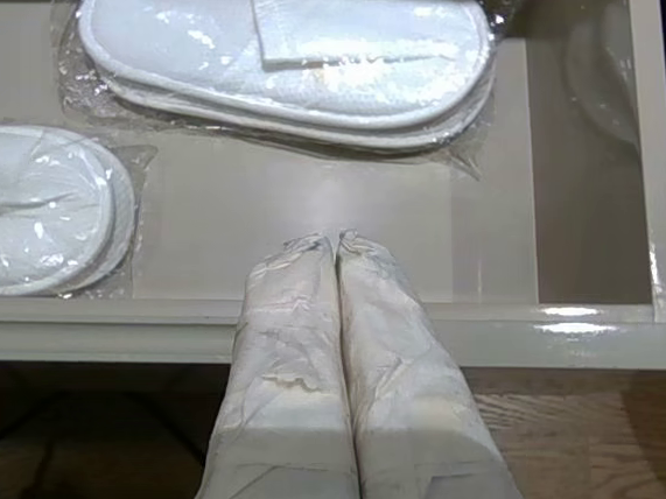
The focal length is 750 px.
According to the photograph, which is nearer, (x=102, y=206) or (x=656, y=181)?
(x=656, y=181)

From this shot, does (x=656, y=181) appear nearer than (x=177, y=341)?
No

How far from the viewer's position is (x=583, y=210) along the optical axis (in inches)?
17.33

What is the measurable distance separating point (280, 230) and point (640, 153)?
0.726 ft

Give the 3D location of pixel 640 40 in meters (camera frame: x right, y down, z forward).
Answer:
(0.148, -0.101, 0.387)

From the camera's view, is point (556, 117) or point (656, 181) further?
point (556, 117)

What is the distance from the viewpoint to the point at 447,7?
50.3 centimetres

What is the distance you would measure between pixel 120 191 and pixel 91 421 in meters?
0.44

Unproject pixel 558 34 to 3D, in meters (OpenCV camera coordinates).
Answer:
(0.136, -0.131, 0.487)

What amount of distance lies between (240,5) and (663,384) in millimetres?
680

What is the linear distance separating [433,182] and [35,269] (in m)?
0.26

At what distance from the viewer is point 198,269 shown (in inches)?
19.22

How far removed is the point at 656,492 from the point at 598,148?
595 millimetres

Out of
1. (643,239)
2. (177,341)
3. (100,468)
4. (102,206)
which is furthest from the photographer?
(100,468)

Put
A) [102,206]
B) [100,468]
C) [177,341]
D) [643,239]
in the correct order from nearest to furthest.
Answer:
[177,341] < [643,239] < [102,206] < [100,468]

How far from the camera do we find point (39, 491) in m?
0.81

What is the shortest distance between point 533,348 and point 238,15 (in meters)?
0.31

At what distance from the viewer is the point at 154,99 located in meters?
0.50

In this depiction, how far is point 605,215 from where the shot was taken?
41.3 centimetres

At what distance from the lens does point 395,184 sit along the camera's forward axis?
51.4 cm

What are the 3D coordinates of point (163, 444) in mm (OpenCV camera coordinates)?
(-194, 223, 830)

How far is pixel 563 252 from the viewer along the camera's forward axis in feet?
1.53

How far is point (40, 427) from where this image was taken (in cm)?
82.3
